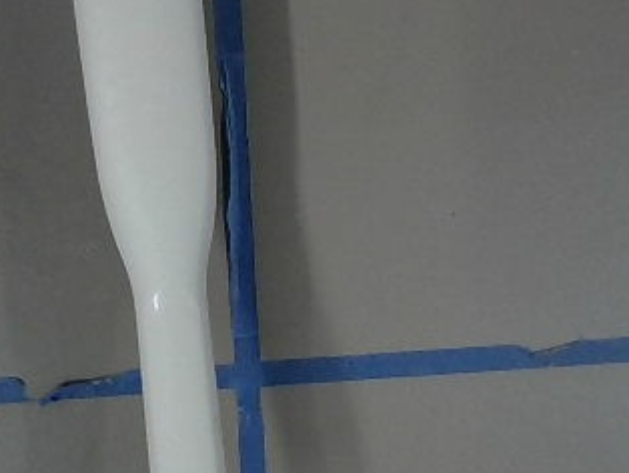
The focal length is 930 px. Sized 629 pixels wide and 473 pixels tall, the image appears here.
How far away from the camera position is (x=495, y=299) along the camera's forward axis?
364 mm

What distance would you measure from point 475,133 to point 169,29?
0.423 ft

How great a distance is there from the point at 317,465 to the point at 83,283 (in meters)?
0.114

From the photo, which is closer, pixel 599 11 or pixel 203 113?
pixel 203 113

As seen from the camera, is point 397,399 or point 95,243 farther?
point 397,399

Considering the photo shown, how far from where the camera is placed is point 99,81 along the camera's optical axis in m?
0.285

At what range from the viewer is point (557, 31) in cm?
35.9

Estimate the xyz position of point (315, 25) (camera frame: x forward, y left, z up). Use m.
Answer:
(0.344, 0.000, 0.076)

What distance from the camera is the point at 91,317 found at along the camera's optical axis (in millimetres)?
339

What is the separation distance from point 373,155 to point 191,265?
9.6 centimetres

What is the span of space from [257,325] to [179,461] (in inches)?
3.36

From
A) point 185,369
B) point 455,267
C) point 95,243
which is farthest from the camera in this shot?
point 455,267

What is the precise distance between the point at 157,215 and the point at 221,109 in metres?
0.070

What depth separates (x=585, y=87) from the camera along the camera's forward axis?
1.190 ft

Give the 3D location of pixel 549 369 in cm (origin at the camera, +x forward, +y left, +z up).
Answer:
(36.9, -9.0, -5.2)

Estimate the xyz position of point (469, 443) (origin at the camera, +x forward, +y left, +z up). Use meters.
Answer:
(0.367, -0.060, -0.081)

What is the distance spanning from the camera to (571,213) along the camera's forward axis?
14.40 inches

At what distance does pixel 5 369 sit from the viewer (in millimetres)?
335

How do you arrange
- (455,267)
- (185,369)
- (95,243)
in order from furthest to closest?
(455,267), (95,243), (185,369)

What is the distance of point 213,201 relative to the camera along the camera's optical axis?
29.4 centimetres

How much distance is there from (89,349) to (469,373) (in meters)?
0.146

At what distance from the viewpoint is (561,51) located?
360 millimetres
